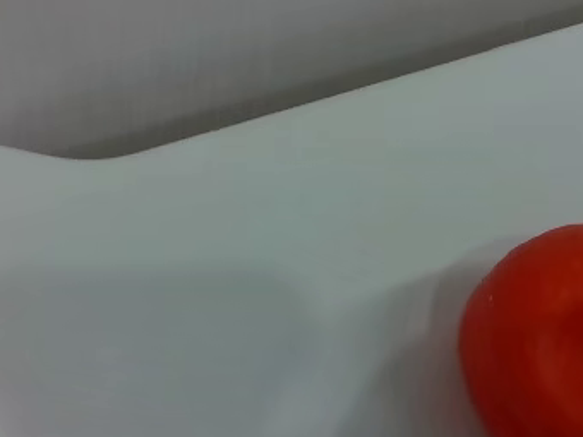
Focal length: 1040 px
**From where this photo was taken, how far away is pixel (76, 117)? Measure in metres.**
Roughly 0.355 m from the viewpoint.

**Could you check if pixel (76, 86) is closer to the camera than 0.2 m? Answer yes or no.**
no

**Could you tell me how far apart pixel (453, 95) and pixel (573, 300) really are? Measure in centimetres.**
11.7 cm or so.

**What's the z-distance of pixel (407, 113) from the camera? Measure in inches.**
14.5 in, roughly.

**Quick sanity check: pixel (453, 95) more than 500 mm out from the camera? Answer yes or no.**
no

